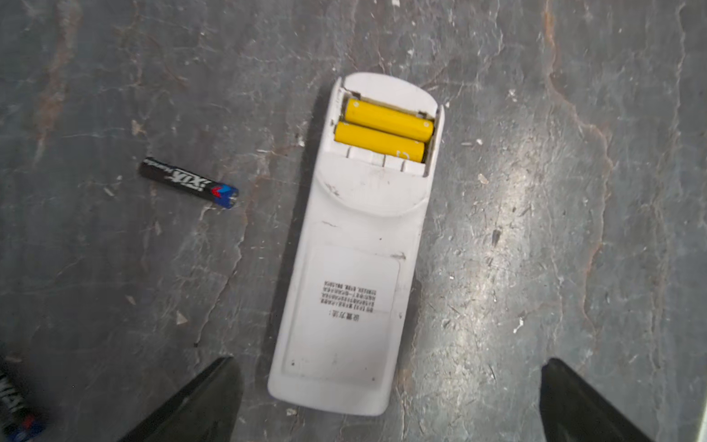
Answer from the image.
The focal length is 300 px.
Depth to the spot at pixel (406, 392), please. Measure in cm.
The estimated depth of the spot at pixel (406, 392) from the camera is 15.7 centimeters.
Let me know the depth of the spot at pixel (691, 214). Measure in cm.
From the lens, the spot at pixel (691, 214) is about 15.4 centimeters away.
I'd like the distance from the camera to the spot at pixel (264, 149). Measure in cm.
The camera is separated from the spot at pixel (264, 149) by 15.9 centimeters.
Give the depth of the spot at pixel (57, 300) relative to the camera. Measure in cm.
Measured from the camera, the spot at pixel (57, 300) is 16.0 centimeters away.
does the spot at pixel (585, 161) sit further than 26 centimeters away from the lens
no
